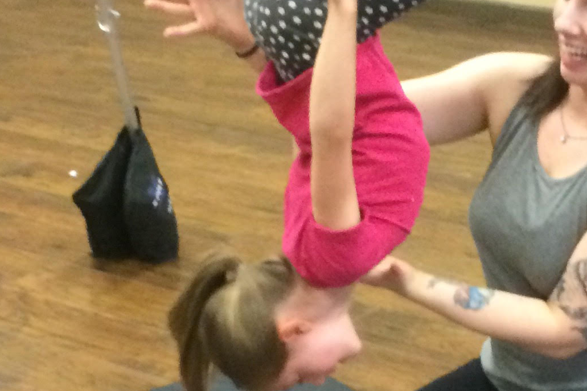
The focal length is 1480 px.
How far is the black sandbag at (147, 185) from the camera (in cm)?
330.5
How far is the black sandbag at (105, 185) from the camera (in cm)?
331.6
